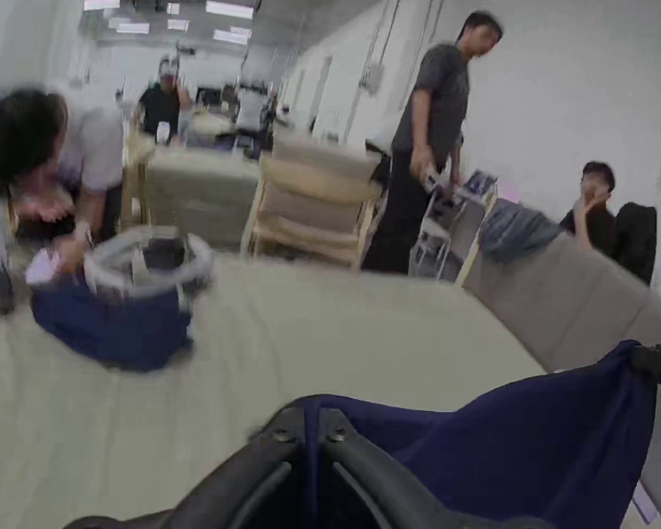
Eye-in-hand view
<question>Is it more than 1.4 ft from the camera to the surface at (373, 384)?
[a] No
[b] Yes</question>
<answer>[b] Yes</answer>
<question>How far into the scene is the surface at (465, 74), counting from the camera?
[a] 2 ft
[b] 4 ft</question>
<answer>[b] 4 ft</answer>
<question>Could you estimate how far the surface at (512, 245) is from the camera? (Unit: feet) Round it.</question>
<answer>3 ft.</answer>
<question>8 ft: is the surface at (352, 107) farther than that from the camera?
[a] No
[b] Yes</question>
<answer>[b] Yes</answer>
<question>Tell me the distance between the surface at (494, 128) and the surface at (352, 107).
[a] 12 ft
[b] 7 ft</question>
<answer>[b] 7 ft</answer>
